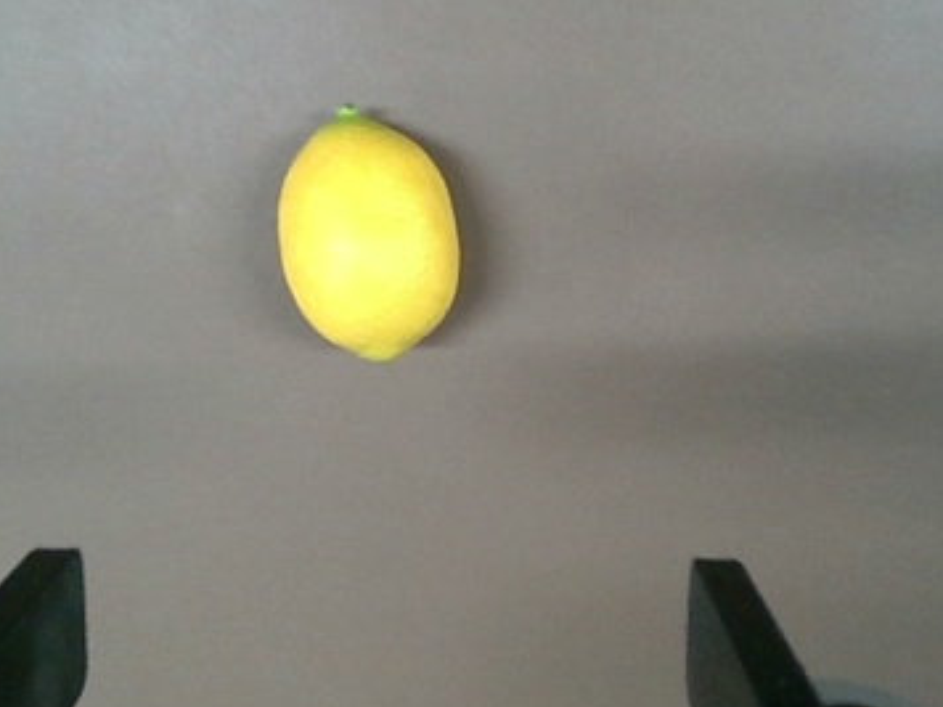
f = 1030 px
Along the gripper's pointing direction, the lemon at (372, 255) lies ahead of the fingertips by nineteen centimetres.
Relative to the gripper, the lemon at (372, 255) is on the left.
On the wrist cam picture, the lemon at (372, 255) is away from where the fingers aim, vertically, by three centimetres up.
